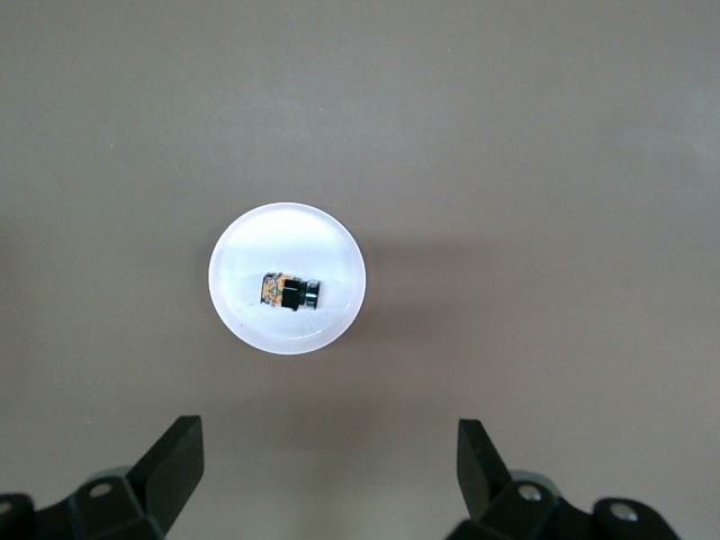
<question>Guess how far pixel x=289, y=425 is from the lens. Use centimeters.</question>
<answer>Roughly 57.0 cm.</answer>
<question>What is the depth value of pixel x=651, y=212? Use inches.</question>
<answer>Looks like 21.5 in.</answer>
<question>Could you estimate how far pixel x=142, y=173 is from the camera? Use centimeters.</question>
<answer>Around 49.7 cm.</answer>
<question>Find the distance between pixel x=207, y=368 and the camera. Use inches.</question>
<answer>I'd estimate 21.6 in.</answer>
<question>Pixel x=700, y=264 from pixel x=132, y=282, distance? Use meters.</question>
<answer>The distance is about 0.720 m.</answer>
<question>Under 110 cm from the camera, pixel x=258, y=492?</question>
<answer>yes</answer>
